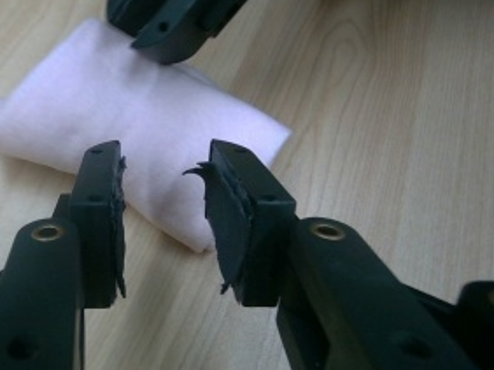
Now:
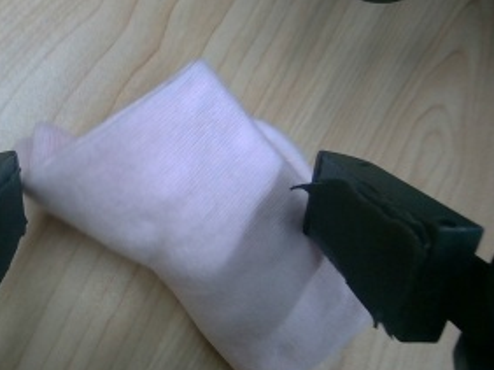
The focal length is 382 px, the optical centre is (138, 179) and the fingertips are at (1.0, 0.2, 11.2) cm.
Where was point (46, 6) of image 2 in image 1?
[6, 23]
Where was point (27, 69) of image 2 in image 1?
out of view
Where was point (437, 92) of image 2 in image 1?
[343, 10]
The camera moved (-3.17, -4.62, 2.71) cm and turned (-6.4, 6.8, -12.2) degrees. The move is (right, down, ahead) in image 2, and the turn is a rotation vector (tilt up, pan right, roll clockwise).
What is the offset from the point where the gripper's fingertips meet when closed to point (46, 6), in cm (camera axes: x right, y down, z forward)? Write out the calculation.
Match in image 1: (6, 23)
Lens distortion: small
Without the rotation = (6, 23) rotated by (6.4, -6.8, 12.2) degrees = (-11, -71)
Shift in y = -71 - 6 = -77 px
Pixels from centre = -71 - 179 = -250 px
Depth = (focal length × move down - pixels from centre × move ahead) / shift = (382 × (-4.62) - (-250) × 2.71) / (-77) = (-1764.84 - (-677.5)) / (-77) = -1087.34 / (-77) = 14.1 cm
Right of the camera = (x - centre x) × depth / focal length = (46 - 138) × 14.1 / 382 = -3.4 cm
Down from the camera = (y - centre y) × depth / focal length = (6 - 179) × 14.1 / 382 = -6.4 cm
From the fingertips = (right, down, depth) - fingertips = (-3.4, -6.4, 14.1) - (1.0, 0.2, 11.2) = (-4.4, -6.6, 2.9) cm
Between the fingers? no
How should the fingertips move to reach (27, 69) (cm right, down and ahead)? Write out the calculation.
Match in image 1: out of view, so can't triangulate
Depth ≈ 12.9 cm
Right of the camera = (x - centre x) × depth / focal length = (27 - 138) × 12.9 / 382 = -3.7 cm
Down from the camera = (y - centre y) × depth / focal length = (69 - 179) × 12.9 / 382 = -3.7 cm
From the fingertips = (right, down, depth) - fingertips = (-3.7, -3.7, 12.9) - (1.0, 0.2, 11.2) = (-4.7, -3.9, 1.7) cm
Between the fingers? no
